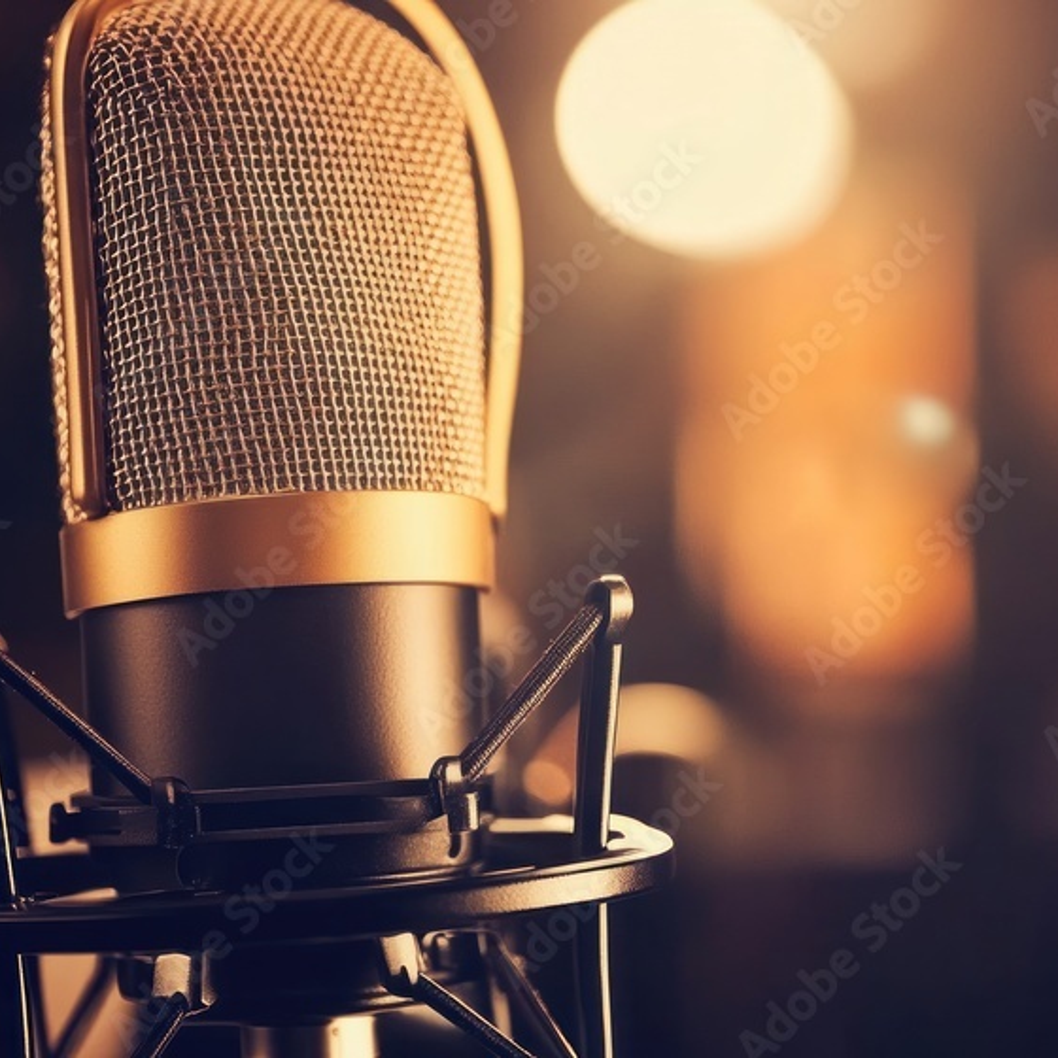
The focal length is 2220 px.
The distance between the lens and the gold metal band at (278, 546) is 0.27 m.
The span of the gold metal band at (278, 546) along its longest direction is 0.05 m.
